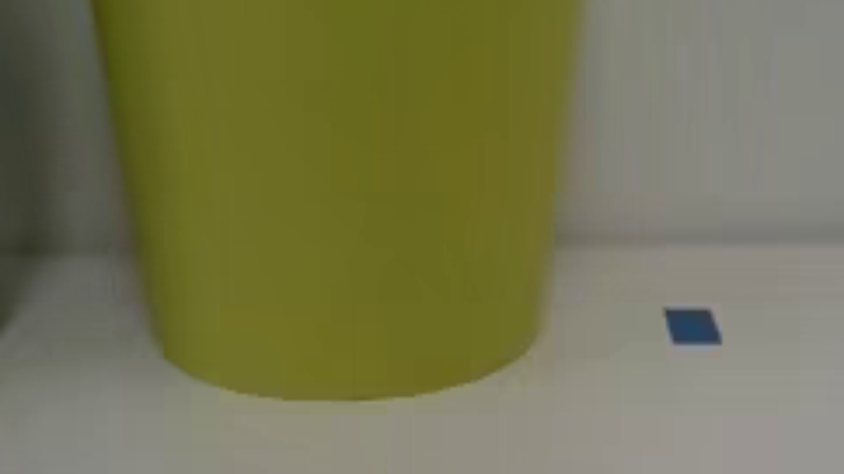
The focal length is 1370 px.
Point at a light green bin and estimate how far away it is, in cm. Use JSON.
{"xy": [336, 15], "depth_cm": 43.2}
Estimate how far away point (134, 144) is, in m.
0.497
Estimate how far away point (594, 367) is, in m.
0.516
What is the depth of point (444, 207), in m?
0.469
